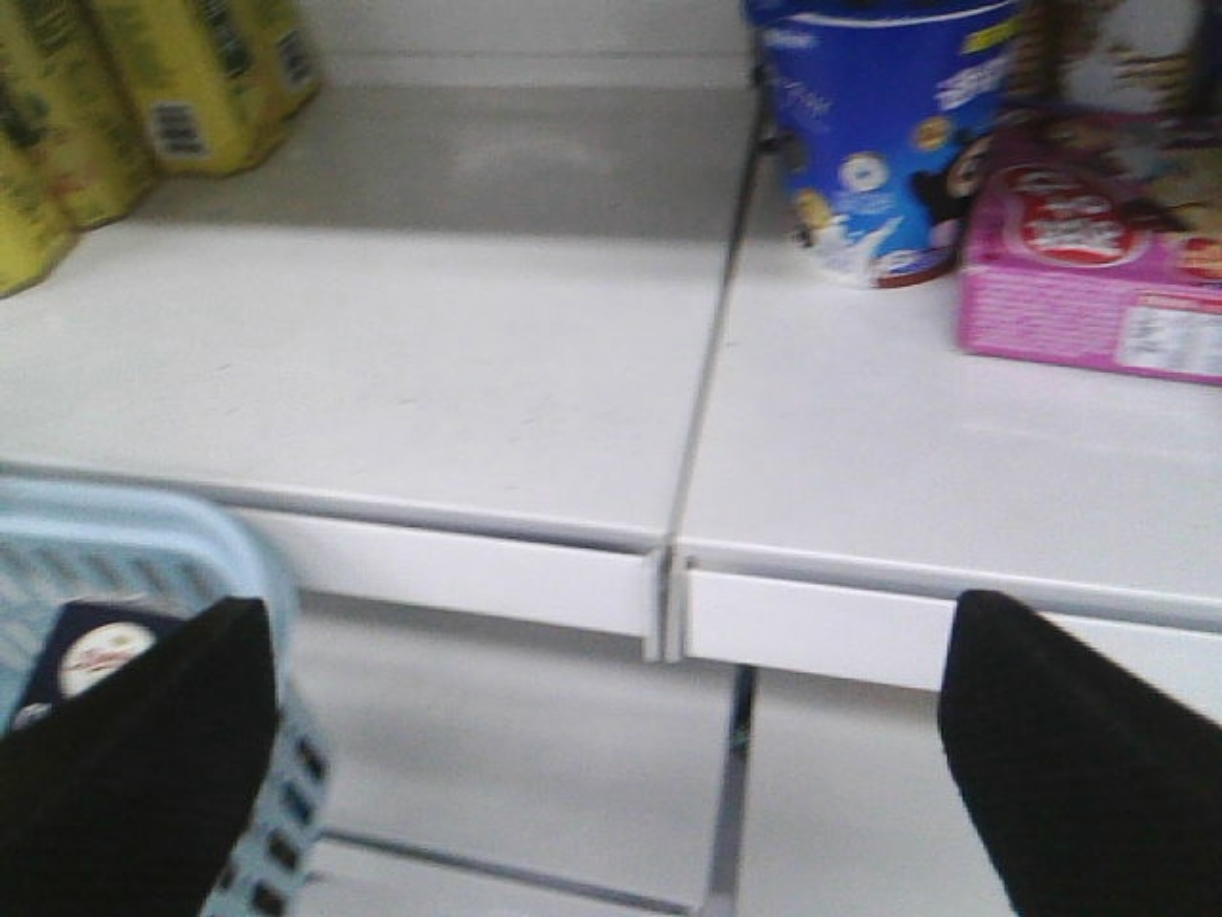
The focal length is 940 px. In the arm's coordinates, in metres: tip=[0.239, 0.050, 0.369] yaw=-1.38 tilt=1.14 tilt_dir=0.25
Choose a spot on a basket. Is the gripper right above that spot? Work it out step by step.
Basket: pixel (182, 545)
Where the gripper would land: below the image
Gap right in the image ≈ -0.151 m
Gap up in the image ≈ 0.122 m
Image right, in the arm's axes = (cos(yaw), sin(yaw)) = (cos(-1.38), sin(-1.38)) = (0.190, -0.982)
Image up, in the arm's axes = (-sin(yaw), cos(yaw)) = (0.982, 0.190)
Move = gap right · image right + gap up · image up = -0.151 · (0.190, -0.982) + 0.122 · (0.982, 0.190) = (0.091, 0.171) m
Goal = tip + move = (0.239, 0.050) + (0.091, 0.171) = (0.330, 0.221) m
Distance to move = √(0.091² + 0.171²) = 0.194 m
Lined up (within 0.02 m)? 0.194 ≥ 0.02, so no
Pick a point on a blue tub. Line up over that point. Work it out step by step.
Blue tub: pixel (888, 134)
Where the gripper would land: below the image
Gap right in the image ≈ 0.086 m
Gap up in the image ≈ 0.227 m
Image right, in the arm's axes = (cos(yaw), sin(yaw)) = (cos(-1.38), sin(-1.38)) = (0.190, -0.982)
Image up, in the arm's axes = (-sin(yaw), cos(yaw)) = (0.982, 0.190)
Move = gap right · image right + gap up · image up = 0.086 · (0.190, -0.982) + 0.227 · (0.982, 0.190) = (0.239, -0.041) m
Goal = tip + move = (0.239, 0.050) + (0.239, -0.041) = (0.478, 0.009) m
Distance to move = √(0.239² + (-0.041)²) = 0.242 m
Already lined up (within 0.02 m)? 0.242 ≥ 0.02, so no
